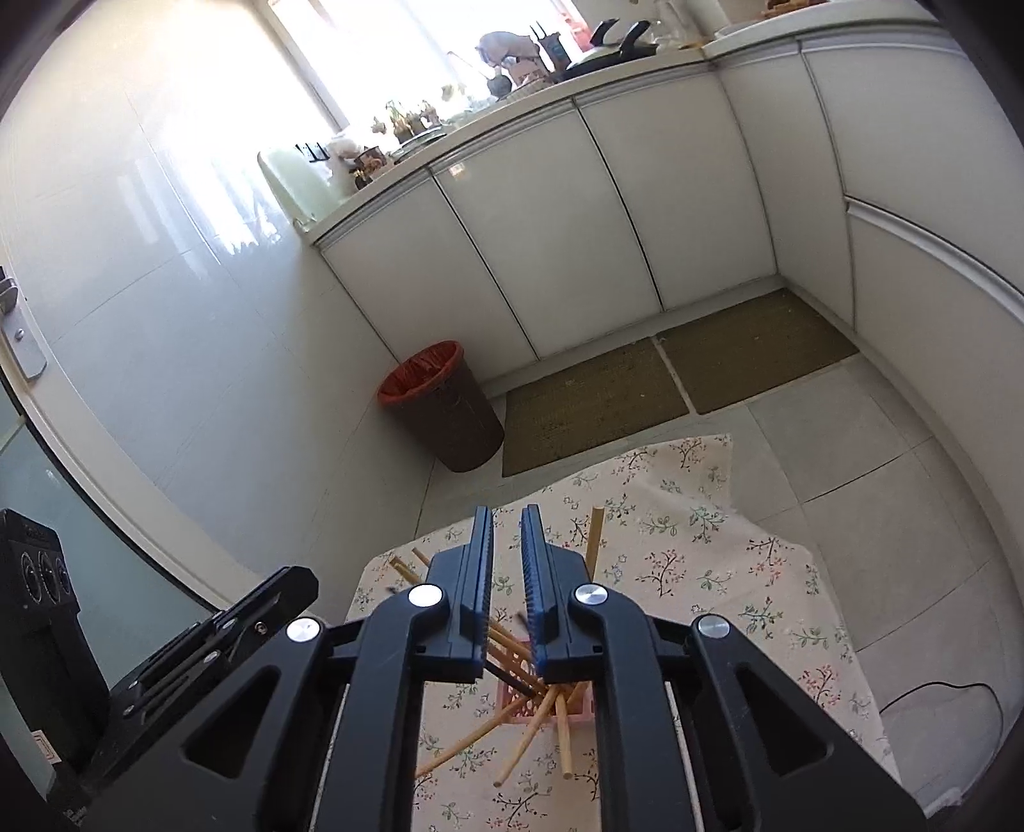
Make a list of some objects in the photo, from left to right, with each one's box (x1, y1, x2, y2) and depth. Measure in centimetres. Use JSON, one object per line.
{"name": "floral tablecloth", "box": [349, 435, 898, 832], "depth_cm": 38.8}
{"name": "brown trash can", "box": [377, 341, 504, 472], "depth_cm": 93.0}
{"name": "pink plastic basket", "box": [496, 641, 595, 724], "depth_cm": 21.7}
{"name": "brown floor mat", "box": [502, 339, 688, 476], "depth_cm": 101.5}
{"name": "brown floor mat", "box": [659, 289, 857, 413], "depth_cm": 90.5}

